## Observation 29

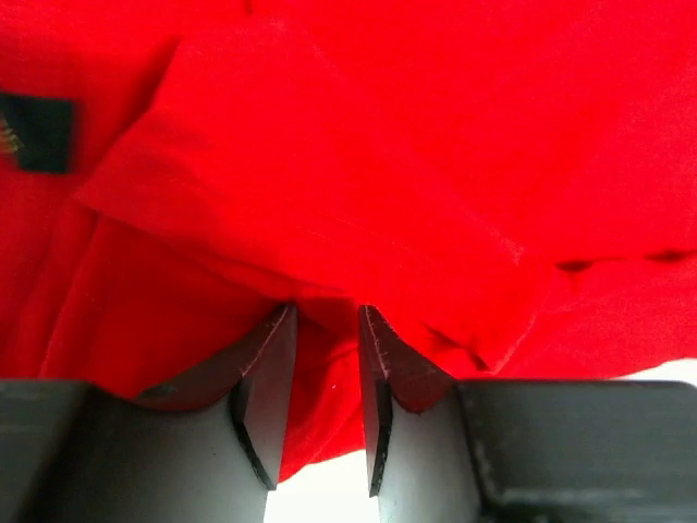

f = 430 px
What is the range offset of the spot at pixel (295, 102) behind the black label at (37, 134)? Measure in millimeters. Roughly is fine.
Something like 27 millimeters.
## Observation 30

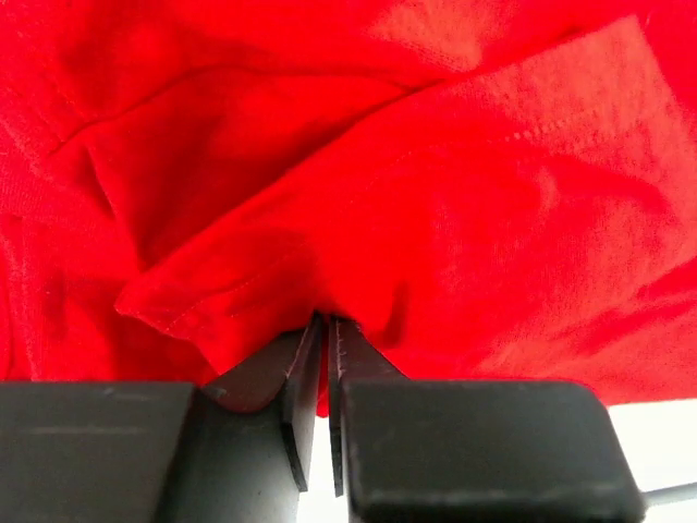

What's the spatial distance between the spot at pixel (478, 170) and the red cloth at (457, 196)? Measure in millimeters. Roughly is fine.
About 9 millimeters, straight-line.
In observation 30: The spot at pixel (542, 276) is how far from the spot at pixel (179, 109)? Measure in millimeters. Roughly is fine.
120 millimeters
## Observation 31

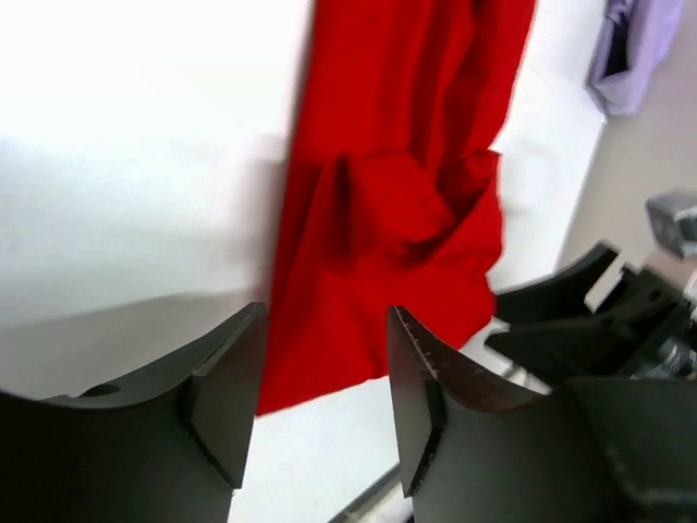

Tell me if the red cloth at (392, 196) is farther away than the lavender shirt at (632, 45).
no
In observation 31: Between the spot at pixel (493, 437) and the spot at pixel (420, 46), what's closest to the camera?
Looks like the spot at pixel (493, 437).
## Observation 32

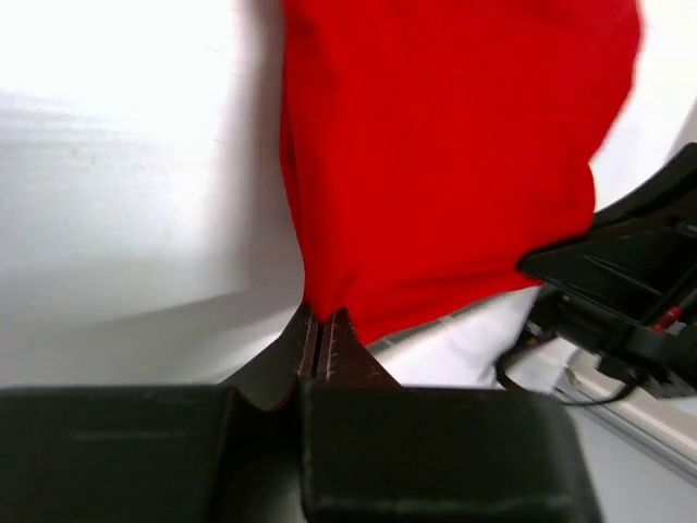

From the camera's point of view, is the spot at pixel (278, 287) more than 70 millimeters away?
yes
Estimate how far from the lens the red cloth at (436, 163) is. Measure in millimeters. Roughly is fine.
That's 185 millimeters.
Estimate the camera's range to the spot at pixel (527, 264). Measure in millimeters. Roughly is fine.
259 millimeters or so.
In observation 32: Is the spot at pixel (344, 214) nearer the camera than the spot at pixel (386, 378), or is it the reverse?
I'd say the spot at pixel (386, 378).
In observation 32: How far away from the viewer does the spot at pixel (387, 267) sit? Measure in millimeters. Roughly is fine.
It's 187 millimeters away.
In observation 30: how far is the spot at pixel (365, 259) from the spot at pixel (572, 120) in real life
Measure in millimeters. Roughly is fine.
71 millimeters
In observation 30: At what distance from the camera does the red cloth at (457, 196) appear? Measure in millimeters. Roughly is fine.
About 127 millimeters from the camera.
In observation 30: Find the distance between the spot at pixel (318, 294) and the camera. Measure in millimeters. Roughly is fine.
126 millimeters, roughly.
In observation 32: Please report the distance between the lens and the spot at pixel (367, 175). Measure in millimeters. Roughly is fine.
Somewhere near 164 millimeters.
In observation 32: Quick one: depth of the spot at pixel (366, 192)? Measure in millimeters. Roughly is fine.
Depth: 166 millimeters.
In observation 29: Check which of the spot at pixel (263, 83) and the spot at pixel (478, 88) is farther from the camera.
The spot at pixel (478, 88) is more distant.
